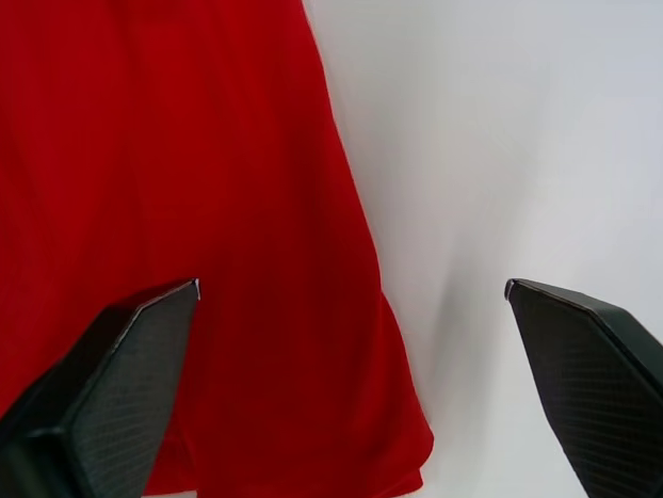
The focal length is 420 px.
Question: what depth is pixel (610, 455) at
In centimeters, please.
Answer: 6.5 centimeters

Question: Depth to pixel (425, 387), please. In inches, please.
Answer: 4.9 inches

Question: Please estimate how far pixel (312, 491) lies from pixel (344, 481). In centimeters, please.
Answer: 1.0 centimeters

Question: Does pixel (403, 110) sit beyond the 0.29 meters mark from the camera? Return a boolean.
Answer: False

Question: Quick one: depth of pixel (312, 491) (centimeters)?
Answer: 11.8 centimeters

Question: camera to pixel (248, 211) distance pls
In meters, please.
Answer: 0.125 meters

